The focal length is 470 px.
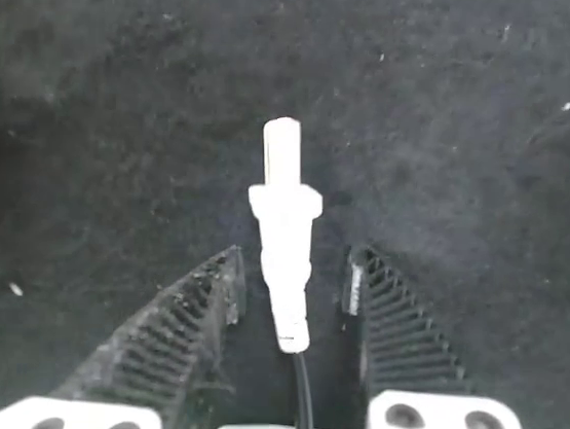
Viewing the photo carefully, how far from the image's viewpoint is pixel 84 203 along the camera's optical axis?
0.115 metres

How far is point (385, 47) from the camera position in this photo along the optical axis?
11.0 cm

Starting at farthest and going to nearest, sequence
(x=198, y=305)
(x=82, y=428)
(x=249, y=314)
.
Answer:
(x=249, y=314)
(x=198, y=305)
(x=82, y=428)

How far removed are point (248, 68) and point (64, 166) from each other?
0.166 feet

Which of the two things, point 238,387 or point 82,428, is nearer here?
point 82,428

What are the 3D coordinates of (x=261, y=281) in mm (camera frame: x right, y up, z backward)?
(-6, -17, -122)

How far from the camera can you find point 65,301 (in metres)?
0.121

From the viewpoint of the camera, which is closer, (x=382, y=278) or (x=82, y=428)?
(x=82, y=428)

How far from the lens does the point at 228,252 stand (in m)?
0.118

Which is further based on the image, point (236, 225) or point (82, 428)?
point (236, 225)

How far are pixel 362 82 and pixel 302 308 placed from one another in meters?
0.056

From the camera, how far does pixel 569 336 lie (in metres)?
0.129

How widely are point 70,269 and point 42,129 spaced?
0.035 m

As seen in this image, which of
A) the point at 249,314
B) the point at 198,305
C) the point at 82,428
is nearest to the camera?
the point at 82,428

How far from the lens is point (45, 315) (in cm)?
12.1

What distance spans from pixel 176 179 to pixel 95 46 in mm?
35

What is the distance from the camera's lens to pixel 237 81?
110mm

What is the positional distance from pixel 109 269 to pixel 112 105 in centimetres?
4.1

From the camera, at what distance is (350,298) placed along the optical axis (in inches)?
4.63

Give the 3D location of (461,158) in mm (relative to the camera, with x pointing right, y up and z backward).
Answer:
(44, 14, -117)

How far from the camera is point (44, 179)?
114mm

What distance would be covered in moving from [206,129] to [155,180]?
0.059ft

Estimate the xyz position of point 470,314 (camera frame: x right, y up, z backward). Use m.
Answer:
(0.049, -0.026, -0.126)
